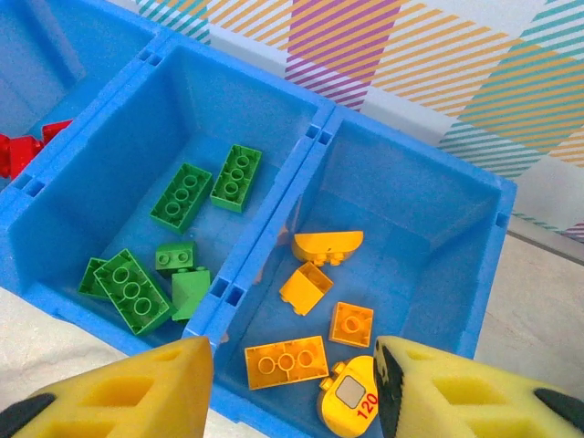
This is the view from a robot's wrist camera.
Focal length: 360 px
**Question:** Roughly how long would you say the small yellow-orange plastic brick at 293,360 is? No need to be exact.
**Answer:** Roughly 6 cm

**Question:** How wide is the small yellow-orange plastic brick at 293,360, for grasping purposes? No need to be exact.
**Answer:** Roughly 3 cm

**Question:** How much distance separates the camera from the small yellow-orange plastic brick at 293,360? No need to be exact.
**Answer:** Roughly 29 cm

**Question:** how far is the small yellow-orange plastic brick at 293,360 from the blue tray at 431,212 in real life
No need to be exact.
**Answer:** Roughly 18 cm

